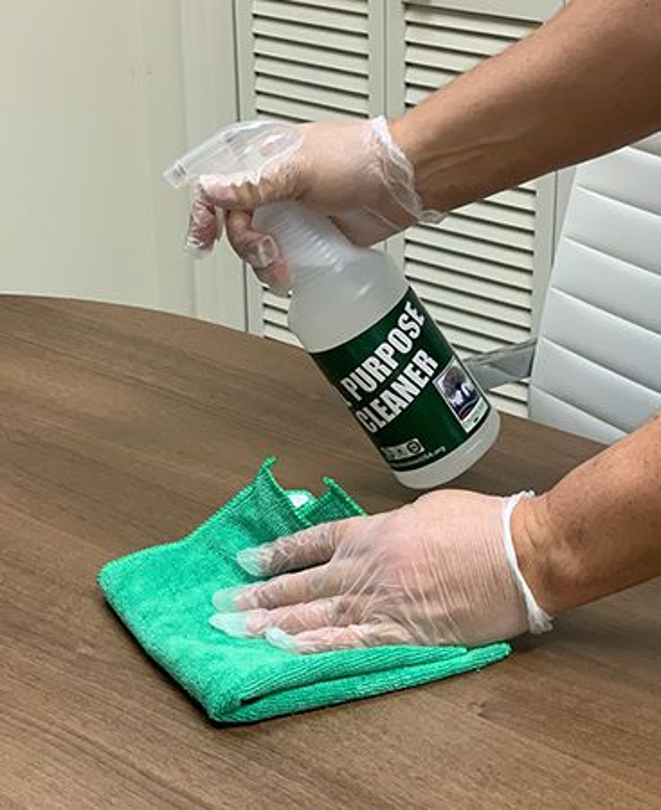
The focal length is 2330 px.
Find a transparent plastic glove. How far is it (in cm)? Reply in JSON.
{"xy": [388, 580], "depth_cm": 135.0}
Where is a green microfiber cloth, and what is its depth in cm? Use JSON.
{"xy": [254, 665], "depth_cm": 128.6}
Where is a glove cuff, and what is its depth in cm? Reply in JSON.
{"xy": [532, 607], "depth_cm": 132.4}
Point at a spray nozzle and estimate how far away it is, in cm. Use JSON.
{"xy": [271, 218], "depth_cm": 146.7}
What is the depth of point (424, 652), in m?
1.31
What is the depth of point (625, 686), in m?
1.30
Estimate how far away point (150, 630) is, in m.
1.34
